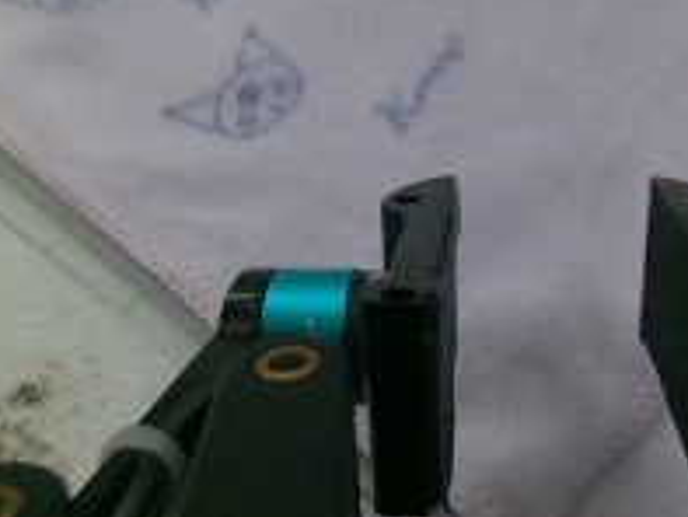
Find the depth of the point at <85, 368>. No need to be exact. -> Measured from the camera, the point at <85, 368> is 6 inches away.
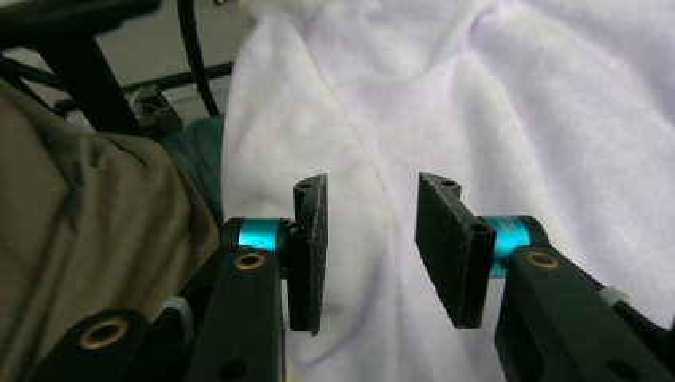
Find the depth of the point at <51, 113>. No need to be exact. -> Measured from the camera, the point at <51, 113> is 12 inches away.
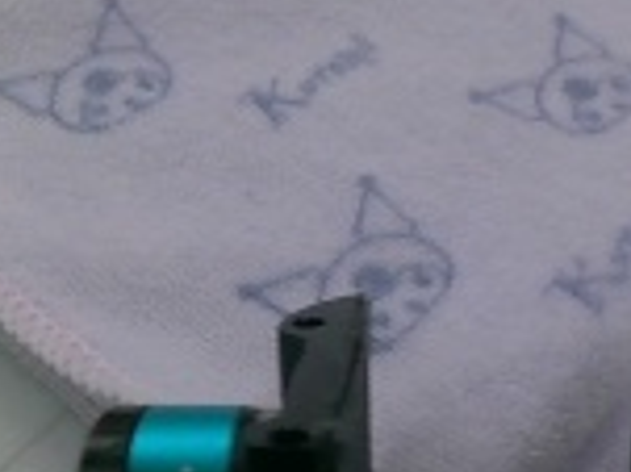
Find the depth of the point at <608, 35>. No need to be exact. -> Measured from the camera, the point at <608, 35> is 7 inches away.
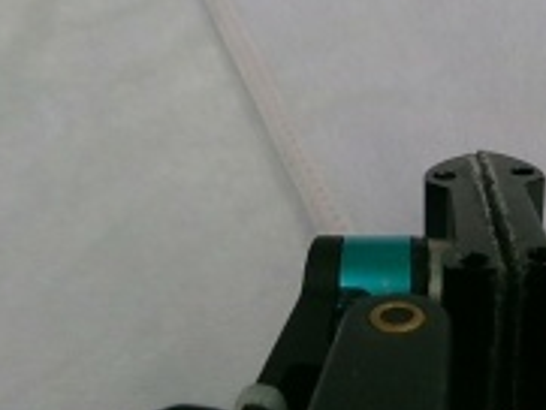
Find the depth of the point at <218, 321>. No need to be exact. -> Measured from the camera, the point at <218, 321> is 6 inches away.
